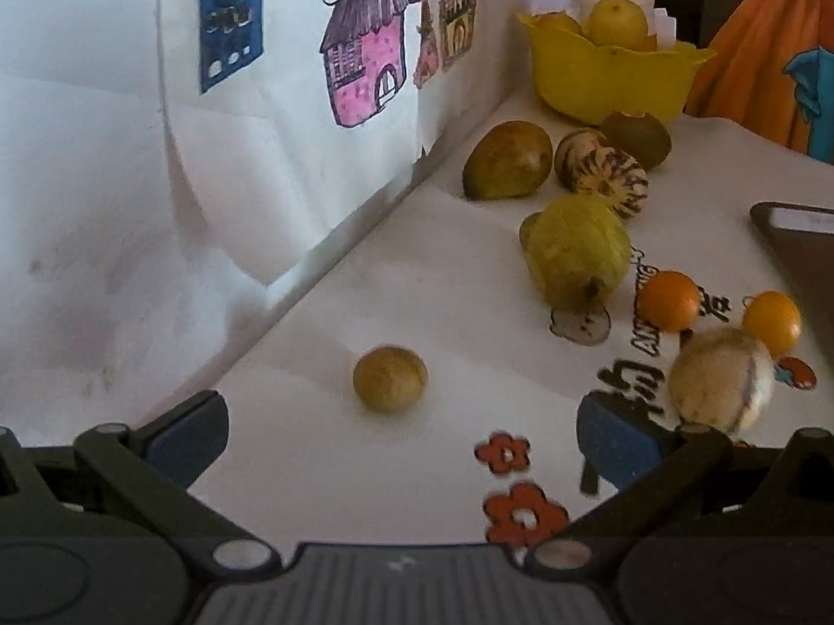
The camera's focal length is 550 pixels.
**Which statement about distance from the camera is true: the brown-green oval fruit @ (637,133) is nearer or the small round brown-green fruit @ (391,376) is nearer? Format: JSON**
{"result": "the small round brown-green fruit is nearer"}

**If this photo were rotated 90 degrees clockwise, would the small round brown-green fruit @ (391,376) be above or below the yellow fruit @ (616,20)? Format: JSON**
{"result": "above"}

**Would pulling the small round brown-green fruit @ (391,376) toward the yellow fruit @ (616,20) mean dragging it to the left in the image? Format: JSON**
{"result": "no"}

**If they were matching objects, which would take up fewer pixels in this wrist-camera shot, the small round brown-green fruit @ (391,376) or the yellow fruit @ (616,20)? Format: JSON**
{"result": "the yellow fruit"}

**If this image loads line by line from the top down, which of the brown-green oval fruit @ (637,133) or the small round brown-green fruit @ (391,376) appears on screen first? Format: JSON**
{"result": "the brown-green oval fruit"}

